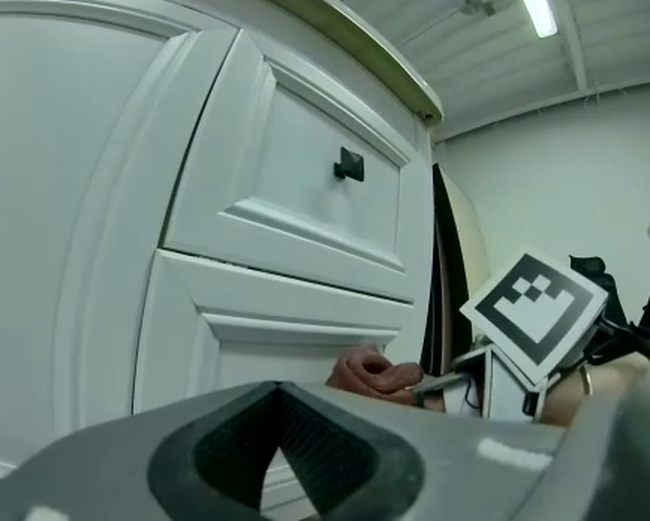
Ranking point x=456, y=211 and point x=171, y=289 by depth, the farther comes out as point x=456, y=211.
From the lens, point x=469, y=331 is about 62 inches away.
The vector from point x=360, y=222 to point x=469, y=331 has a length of 71 inches.
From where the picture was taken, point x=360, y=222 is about 10 inches away.
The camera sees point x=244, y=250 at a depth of 6 inches.
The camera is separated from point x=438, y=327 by 67 inches.
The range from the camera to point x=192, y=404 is 3 inches.
